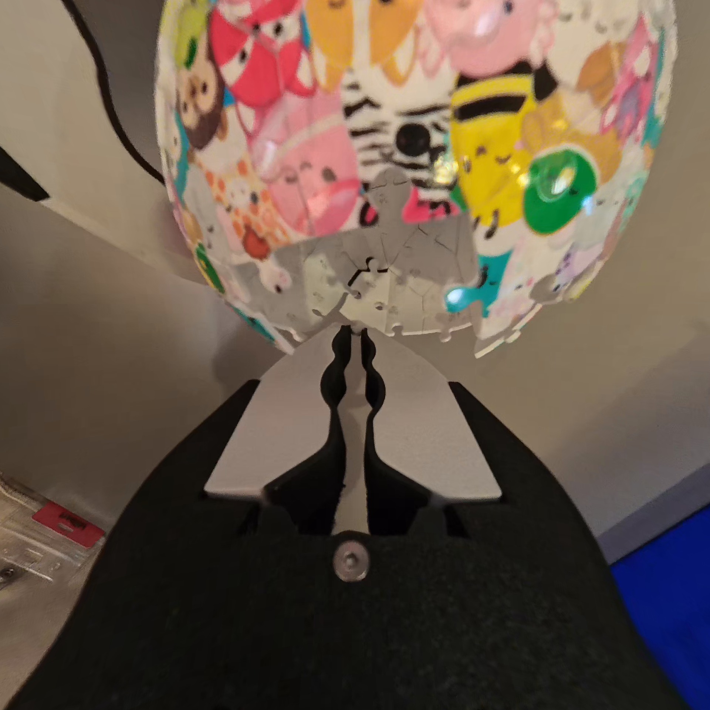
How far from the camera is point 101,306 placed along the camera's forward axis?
0.653 ft

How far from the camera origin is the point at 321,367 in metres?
0.100

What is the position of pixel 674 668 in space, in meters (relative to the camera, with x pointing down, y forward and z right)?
(0.186, 0.177, 0.190)

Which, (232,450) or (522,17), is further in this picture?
(232,450)

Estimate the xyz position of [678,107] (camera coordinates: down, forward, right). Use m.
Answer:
(-0.116, 0.139, 0.151)

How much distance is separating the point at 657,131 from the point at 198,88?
0.264 ft

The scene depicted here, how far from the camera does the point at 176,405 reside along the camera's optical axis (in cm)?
22.2

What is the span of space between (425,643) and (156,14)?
25.3cm

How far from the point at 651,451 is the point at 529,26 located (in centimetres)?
26.5

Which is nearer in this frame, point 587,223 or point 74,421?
point 587,223

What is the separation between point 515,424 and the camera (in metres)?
0.204

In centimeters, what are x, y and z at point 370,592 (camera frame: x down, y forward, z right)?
(3.6, 4.6, 0.2)

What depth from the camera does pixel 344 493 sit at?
0.238 m

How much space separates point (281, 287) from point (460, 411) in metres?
0.058

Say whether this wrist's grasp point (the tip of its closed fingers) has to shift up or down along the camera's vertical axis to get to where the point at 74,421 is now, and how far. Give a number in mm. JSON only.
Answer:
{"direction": "down", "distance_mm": 63}

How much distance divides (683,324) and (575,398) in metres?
0.069

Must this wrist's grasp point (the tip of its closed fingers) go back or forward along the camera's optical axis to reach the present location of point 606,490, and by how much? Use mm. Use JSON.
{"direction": "forward", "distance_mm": 73}

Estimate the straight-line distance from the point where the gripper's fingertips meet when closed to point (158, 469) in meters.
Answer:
0.095

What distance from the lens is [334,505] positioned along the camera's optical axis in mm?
242

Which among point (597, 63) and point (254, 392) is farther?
point (254, 392)

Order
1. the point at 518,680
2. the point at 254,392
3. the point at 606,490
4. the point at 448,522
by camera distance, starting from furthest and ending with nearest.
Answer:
the point at 606,490
the point at 254,392
the point at 448,522
the point at 518,680

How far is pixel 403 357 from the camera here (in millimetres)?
105

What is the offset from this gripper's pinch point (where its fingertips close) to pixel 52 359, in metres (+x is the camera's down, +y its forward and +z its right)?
(0.014, 0.074, -0.219)

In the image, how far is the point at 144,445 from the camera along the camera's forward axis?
238 millimetres

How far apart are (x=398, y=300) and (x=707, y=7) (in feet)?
0.674

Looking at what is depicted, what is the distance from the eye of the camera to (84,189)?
0.235ft

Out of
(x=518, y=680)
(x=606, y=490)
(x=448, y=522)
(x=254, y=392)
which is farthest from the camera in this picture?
(x=606, y=490)
